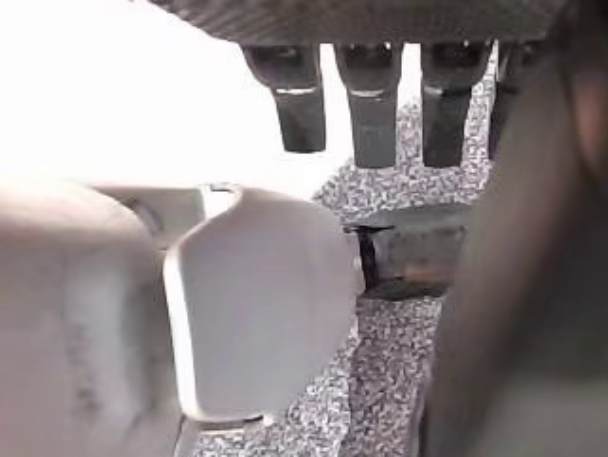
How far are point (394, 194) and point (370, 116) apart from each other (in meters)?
0.291

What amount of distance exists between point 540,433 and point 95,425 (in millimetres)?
74

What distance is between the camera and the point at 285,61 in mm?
123

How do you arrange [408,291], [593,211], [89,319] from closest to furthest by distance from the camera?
[593,211]
[89,319]
[408,291]

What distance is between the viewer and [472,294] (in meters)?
0.074

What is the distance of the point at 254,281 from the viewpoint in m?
0.151

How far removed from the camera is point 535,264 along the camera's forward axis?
2.41 inches

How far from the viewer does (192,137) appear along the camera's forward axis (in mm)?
491

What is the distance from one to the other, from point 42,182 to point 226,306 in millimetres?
47

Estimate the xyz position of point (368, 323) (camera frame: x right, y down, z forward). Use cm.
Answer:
(5.2, 7.5, 45.5)

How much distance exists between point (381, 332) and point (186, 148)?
8.63 inches

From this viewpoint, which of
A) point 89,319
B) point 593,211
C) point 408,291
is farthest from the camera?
point 408,291

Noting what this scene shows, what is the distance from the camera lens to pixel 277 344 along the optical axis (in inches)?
6.23

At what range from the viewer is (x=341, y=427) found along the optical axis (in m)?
0.450

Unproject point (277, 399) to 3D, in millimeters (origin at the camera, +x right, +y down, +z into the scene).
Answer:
(-6, 45, 158)

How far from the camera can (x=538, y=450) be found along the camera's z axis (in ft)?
0.236

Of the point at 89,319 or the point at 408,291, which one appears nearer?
the point at 89,319

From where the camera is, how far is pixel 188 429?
13.5 cm

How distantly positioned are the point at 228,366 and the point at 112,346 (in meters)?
0.035

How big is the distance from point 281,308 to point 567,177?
0.369ft

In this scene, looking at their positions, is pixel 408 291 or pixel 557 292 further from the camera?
pixel 408 291

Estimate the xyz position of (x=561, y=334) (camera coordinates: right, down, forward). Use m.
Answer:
(0.029, 0.012, 0.062)
